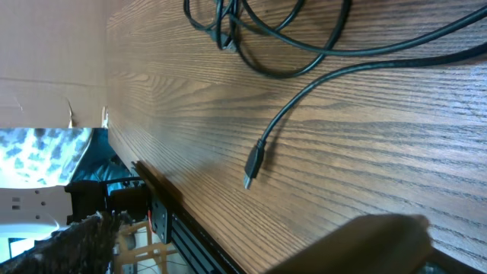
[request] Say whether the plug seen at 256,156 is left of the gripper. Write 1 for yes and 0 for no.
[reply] 0
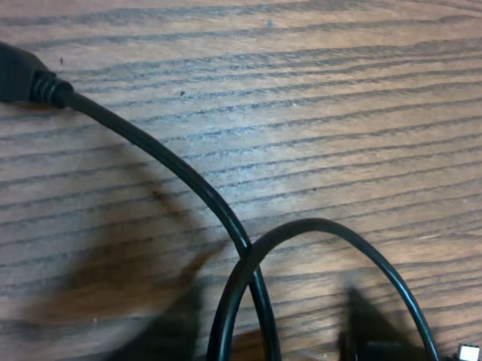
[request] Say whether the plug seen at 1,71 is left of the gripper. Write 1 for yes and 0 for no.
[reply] 1
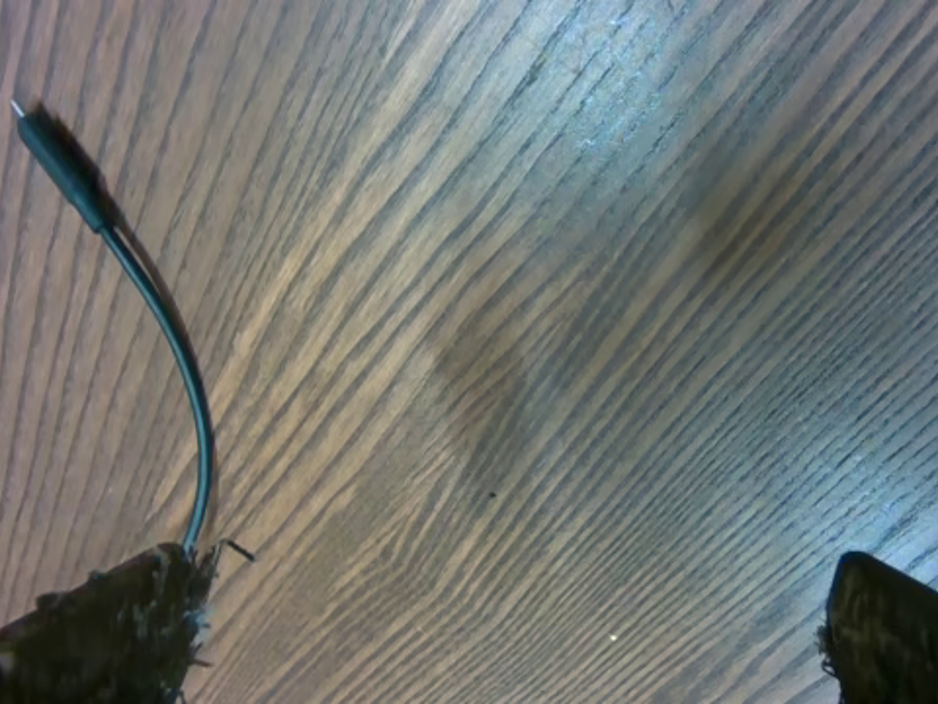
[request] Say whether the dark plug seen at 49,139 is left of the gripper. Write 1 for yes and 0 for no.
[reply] 1
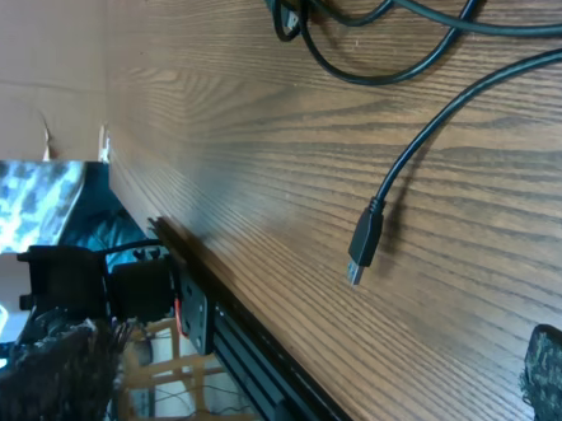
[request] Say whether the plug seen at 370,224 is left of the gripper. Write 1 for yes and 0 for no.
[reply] 0
